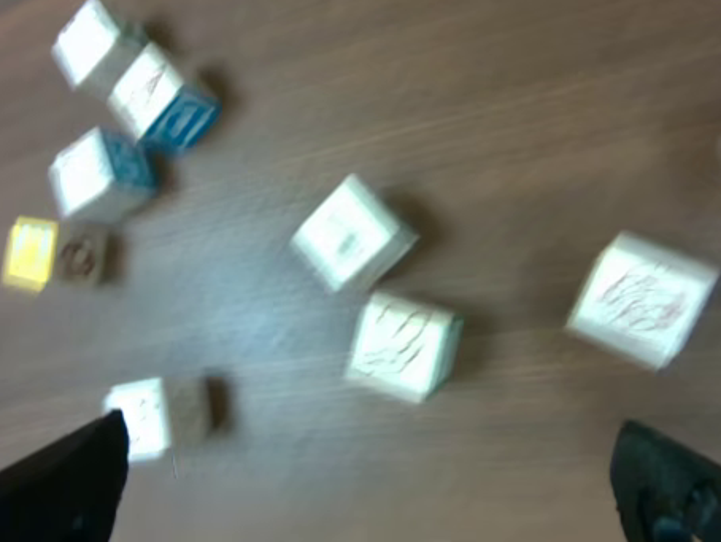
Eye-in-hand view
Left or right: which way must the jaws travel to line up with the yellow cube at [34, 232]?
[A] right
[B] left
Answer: [B]
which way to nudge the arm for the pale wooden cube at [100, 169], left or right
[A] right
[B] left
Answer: [B]
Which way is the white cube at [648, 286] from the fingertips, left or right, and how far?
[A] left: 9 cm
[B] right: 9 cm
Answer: [B]
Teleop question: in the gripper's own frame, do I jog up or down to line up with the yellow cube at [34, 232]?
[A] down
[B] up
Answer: [A]
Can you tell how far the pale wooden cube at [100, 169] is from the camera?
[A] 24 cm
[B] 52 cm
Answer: [A]
